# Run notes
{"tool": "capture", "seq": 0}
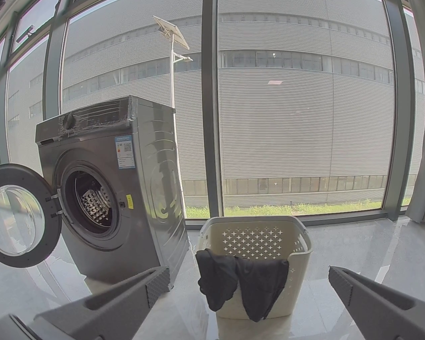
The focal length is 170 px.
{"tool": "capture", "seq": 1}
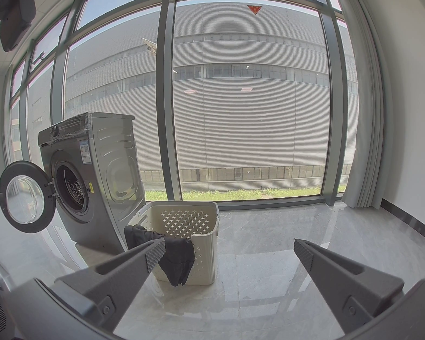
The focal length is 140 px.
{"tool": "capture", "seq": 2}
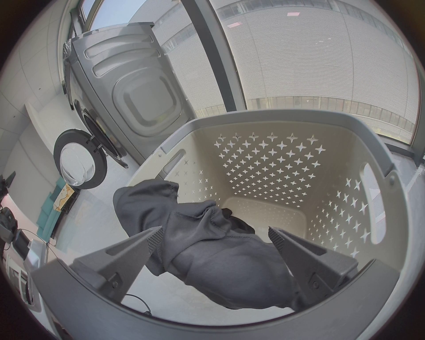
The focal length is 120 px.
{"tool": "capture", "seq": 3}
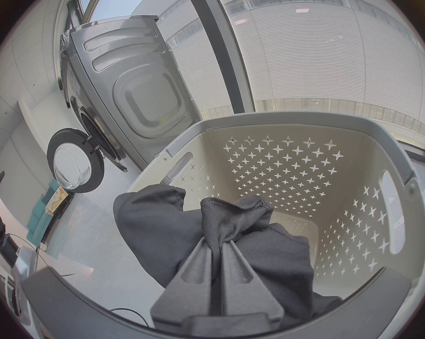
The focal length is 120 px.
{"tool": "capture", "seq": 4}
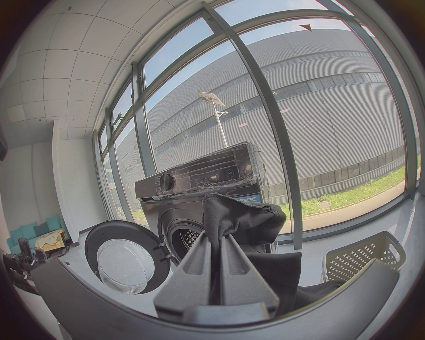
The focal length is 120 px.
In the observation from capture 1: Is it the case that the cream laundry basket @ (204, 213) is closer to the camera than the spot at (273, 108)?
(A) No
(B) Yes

(B)

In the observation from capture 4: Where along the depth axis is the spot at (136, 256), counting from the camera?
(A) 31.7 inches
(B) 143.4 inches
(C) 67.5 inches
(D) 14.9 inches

(D)

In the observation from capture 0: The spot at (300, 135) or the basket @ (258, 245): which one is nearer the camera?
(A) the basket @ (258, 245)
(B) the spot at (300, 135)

(A)

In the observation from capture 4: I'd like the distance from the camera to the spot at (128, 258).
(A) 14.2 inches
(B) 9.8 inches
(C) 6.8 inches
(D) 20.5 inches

(A)

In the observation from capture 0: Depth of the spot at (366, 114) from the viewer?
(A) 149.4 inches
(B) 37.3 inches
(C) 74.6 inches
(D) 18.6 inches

(B)

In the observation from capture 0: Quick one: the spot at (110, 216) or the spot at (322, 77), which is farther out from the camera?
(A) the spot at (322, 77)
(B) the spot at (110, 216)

(A)

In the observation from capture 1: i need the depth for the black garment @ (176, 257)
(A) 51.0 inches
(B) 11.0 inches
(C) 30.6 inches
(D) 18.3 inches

(D)

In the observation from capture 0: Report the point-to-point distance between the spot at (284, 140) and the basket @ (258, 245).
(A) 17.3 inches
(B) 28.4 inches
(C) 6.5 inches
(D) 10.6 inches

(B)

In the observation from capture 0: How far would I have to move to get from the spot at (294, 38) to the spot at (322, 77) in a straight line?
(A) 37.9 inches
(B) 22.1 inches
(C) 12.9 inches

(C)

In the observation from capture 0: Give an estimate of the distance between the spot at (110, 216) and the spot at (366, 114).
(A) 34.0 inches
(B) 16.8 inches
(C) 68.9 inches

(C)

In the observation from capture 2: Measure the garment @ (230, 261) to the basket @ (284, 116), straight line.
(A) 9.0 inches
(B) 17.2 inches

(A)

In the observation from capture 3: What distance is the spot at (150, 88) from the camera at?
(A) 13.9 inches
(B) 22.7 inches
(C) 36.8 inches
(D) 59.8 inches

(A)

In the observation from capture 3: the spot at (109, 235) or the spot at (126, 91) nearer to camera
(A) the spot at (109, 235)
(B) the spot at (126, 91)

(B)

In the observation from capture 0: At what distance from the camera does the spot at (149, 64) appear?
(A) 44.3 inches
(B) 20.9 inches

(A)

